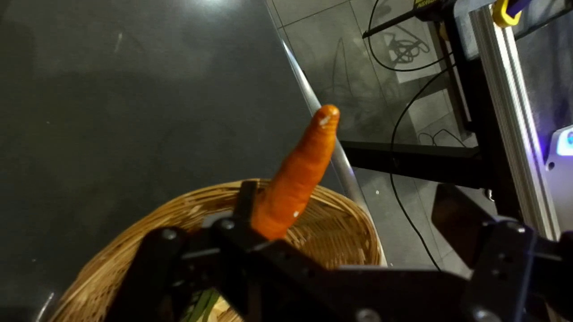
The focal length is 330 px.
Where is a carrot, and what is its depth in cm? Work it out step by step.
Location: (281, 201)
Edge pixels: (283, 160), (317, 184)
Apparent size = √((317 − 283)² + (184 − 160)²) = 42 px
Physical size ≈ 2.4 cm
Depth = focal length × physical size / apparent size = 330 × 2.4 / 42 = 18.9 cm
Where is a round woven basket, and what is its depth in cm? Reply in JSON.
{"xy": [333, 231], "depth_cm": 24.1}
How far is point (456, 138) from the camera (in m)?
1.569
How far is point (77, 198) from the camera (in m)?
0.223
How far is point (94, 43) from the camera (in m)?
0.222
